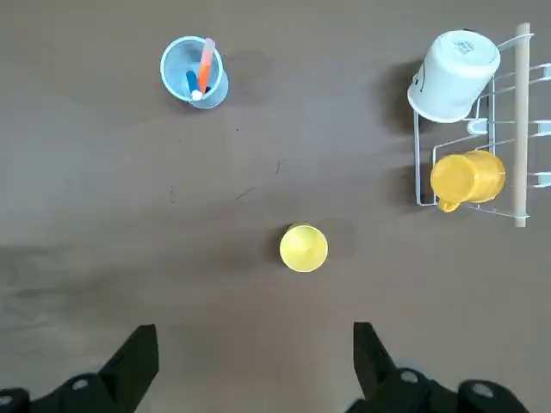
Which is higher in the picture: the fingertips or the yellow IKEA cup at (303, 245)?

the yellow IKEA cup at (303, 245)

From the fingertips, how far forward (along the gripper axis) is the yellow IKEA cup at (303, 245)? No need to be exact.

15 inches

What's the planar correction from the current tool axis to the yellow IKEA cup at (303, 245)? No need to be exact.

2 inches right; 2 inches down

